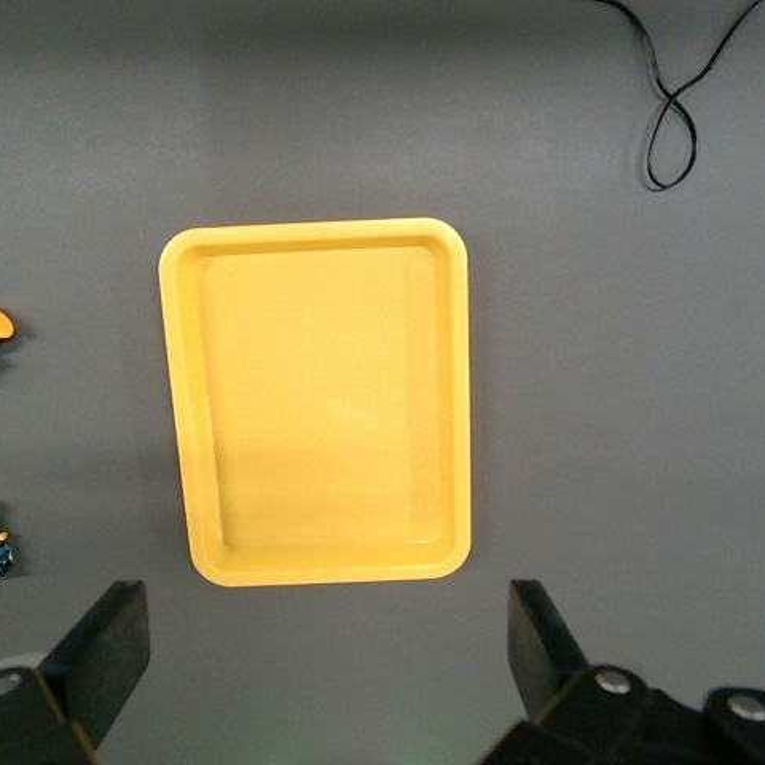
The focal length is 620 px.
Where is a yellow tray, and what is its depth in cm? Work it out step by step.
Position in the image: (316, 400)
Edges: (311, 224), (327, 582)
Apparent span = sqrt((327 - 311)^2 + (582 - 224)^2) = 358 px
Physical span: about 33.4 cm
Depth = focal length * physical span / apparent span = 620 * 33.4 / 358 = 57.8 cm
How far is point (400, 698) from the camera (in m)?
0.649
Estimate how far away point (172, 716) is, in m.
0.657
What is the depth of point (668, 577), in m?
0.616
